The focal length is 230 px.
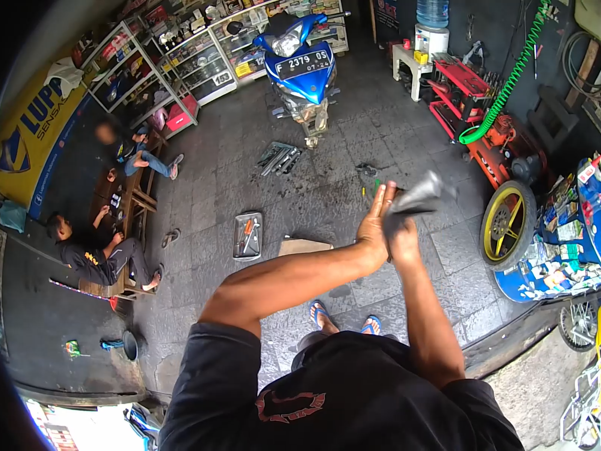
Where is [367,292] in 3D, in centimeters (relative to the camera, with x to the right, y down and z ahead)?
(39.3, 40.3, 130.4)

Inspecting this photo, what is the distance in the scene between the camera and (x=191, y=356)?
0.210 meters

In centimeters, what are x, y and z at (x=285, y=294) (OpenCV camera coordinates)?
(-2.1, 9.2, 30.1)

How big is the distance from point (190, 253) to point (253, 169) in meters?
0.874

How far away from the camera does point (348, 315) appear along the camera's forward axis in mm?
1283

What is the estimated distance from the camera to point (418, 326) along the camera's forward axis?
34.4 centimetres

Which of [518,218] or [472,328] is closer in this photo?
[518,218]

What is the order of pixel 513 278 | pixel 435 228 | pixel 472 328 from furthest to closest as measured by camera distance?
pixel 435 228
pixel 472 328
pixel 513 278

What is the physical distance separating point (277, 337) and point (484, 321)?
1.316 m

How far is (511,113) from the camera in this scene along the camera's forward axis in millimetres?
926

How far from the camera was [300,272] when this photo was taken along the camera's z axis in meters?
0.326

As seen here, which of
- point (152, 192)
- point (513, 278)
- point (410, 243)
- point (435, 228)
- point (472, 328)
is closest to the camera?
point (410, 243)

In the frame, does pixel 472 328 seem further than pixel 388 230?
Yes

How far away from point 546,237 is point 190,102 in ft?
11.074

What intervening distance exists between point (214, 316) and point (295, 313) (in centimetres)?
119.4

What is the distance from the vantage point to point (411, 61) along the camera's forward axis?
4.689 feet

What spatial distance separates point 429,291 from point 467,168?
1.506m

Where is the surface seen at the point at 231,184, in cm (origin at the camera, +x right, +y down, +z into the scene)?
(-58.9, -33.7, 187.2)

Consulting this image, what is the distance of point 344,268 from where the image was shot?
354 mm

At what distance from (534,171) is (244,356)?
157.2cm

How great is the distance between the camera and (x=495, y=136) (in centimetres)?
100.6

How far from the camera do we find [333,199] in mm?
1590
